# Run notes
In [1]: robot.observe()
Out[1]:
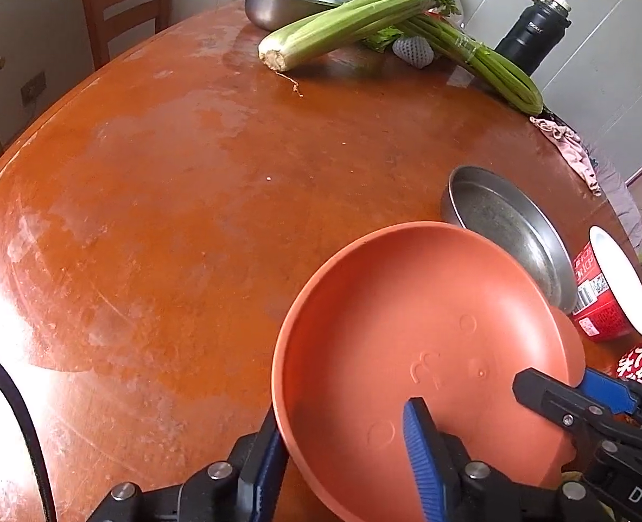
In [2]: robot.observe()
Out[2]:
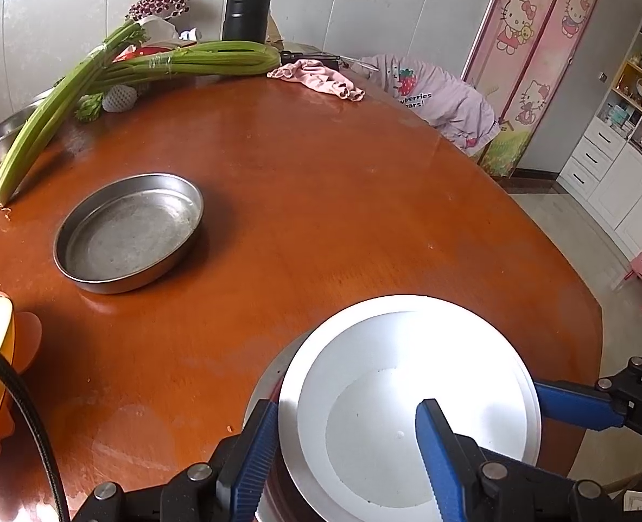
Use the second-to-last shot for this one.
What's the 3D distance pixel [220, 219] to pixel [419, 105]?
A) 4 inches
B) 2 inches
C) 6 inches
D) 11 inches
D
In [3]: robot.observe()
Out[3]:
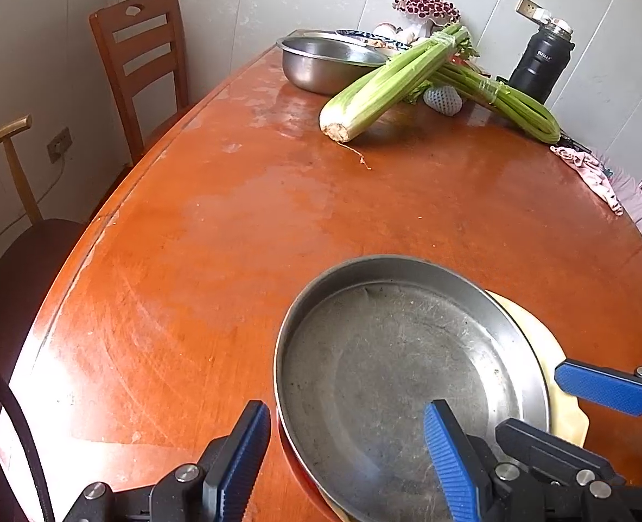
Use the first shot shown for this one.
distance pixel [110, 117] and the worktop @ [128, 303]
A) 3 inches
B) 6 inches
B
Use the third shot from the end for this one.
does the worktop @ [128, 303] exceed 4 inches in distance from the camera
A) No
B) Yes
B
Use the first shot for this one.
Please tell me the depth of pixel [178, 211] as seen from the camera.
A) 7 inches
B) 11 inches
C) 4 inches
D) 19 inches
A
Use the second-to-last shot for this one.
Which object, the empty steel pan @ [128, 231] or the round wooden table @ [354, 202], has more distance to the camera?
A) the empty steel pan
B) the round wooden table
B
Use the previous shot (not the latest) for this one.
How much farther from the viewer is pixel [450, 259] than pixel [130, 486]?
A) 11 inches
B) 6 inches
B
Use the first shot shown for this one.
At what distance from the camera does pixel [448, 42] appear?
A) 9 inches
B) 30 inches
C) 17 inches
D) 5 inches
C
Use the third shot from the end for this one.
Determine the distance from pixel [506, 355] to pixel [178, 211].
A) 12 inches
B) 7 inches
B
